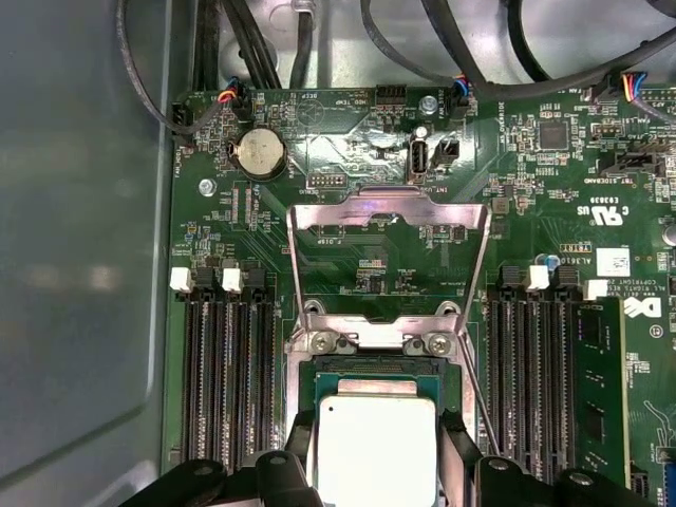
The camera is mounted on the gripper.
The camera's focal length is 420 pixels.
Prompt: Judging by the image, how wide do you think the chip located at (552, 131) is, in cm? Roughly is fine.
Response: 1cm

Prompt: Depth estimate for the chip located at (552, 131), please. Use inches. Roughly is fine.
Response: 7in

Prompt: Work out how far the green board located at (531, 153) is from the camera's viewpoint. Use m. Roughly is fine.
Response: 0.17m

